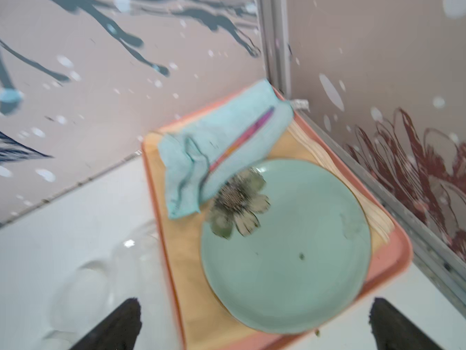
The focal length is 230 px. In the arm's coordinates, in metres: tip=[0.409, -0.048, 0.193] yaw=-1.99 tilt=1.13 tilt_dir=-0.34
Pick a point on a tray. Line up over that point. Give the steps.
Tray: at (398, 253)
Spot straight below the gripper: (280, 347)
Error right in the image ≈ 0.138 m
Error up in the image ≈ 0.082 m
Image right, in the arm's axes = (cos(yaw), sin(yaw)) = (cos(-1.99), sin(-1.99)) = (-0.407, -0.913)
Image up, in the arm's axes = (-sin(yaw), cos(yaw)) = (0.913, -0.407)
Move = error right × image right + error up × image up = 0.138 × (-0.407, -0.913) + 0.082 × (0.913, -0.407) = (0.019, -0.159) m
Goal = tip + move = (0.409, -0.048) + (0.019, -0.159) = (0.428, -0.207) m
Distance to move = √(0.019² + (-0.159)²) = 0.160 m
Lined up already (within 0.02 m)? 0.160 ≥ 0.02, so no
